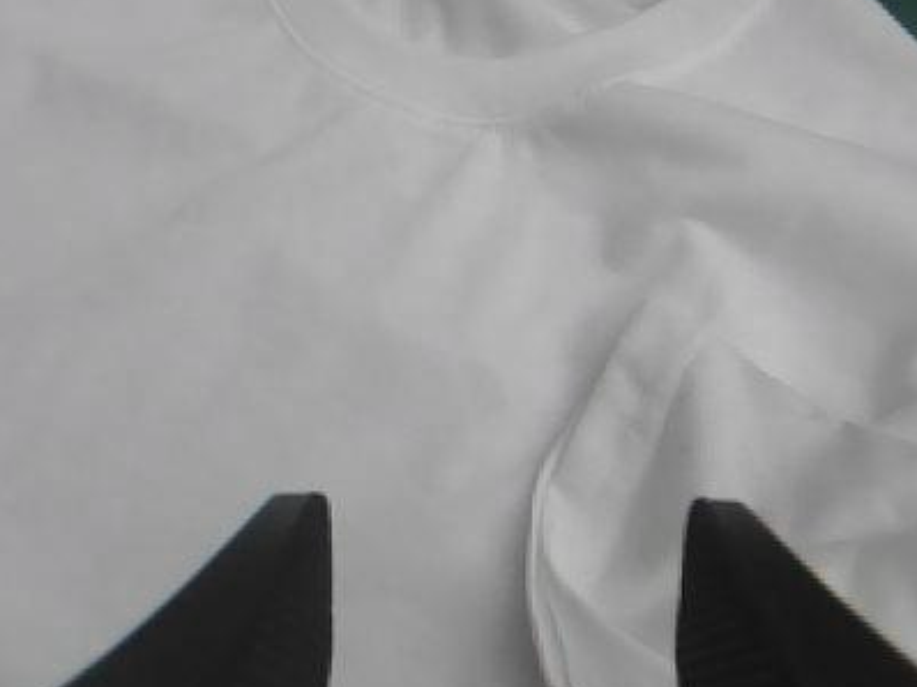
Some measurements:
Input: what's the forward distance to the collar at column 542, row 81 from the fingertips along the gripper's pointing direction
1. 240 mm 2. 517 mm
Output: 1
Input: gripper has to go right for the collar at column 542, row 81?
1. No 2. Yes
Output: 2
